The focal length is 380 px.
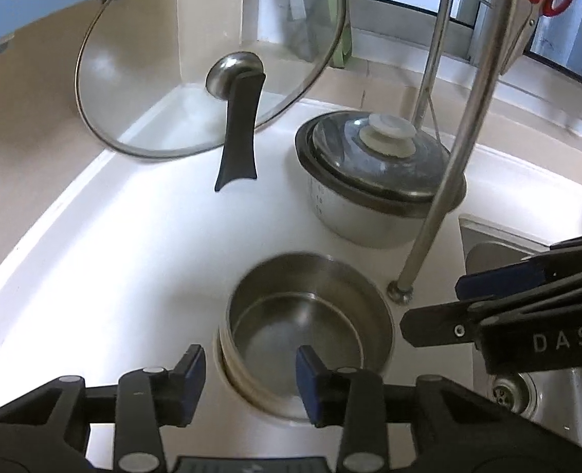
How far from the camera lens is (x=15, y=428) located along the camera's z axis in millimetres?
55

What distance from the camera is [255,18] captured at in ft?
1.786

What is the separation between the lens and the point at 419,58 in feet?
1.832

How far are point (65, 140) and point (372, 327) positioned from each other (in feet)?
1.144

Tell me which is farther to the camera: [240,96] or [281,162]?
[281,162]

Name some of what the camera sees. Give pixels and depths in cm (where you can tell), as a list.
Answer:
- white counter [137, 263]: 37.7 cm
- steel bowl [302, 329]: 29.3 cm
- lidded pot [374, 175]: 36.6 cm
- glass lid [209, 48]

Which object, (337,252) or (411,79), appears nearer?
(337,252)

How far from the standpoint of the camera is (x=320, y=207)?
1.407ft

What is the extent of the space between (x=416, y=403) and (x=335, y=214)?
33.2 cm

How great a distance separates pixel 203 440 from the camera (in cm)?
25.8

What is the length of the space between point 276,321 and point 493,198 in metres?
0.423

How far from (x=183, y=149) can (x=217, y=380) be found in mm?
342

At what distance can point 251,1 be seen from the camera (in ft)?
1.662

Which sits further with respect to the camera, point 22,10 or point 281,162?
point 281,162

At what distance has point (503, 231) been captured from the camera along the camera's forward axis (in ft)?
1.636

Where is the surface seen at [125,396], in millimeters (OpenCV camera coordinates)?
(-40, 39, 80)

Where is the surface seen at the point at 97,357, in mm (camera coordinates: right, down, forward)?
(-170, 106, 294)

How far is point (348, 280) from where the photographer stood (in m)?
0.276
